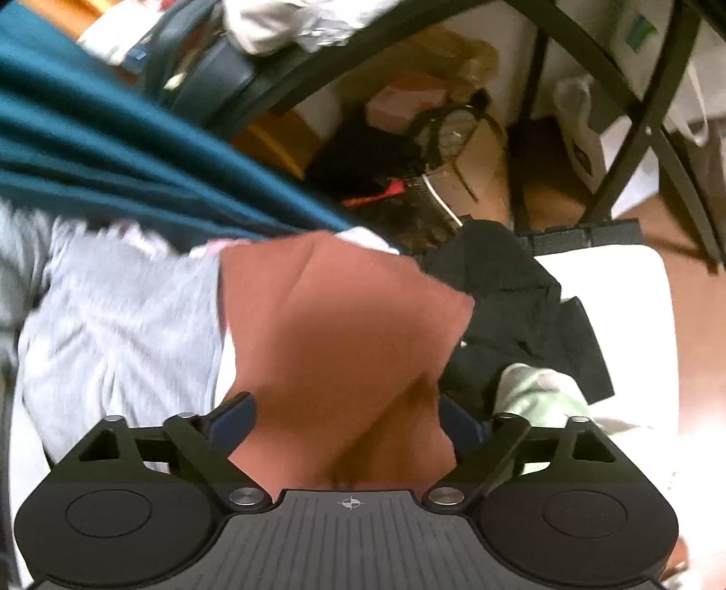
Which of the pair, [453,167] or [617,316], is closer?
[617,316]

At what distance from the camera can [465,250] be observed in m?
0.301

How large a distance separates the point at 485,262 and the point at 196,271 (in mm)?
271

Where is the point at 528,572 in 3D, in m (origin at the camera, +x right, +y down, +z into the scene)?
(0.025, 0.036, 0.033)

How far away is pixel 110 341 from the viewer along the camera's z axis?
27.3 centimetres

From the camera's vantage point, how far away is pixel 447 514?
50 mm

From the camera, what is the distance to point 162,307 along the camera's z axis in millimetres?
285

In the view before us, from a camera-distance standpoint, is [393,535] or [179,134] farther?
[179,134]

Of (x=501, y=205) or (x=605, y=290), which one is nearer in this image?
(x=605, y=290)

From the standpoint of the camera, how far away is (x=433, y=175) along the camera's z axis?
52.8cm

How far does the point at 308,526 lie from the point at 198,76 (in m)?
0.343

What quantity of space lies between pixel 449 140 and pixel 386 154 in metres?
0.117

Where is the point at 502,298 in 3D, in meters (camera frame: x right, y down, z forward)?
(0.126, -0.017, 0.265)

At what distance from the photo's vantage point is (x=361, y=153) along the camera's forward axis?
55.9 cm

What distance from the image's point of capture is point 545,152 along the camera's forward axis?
0.653 m

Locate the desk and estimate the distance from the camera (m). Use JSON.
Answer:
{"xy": [633, 325], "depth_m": 0.204}

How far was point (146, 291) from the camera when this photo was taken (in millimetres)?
282

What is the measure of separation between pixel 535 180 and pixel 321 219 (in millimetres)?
579
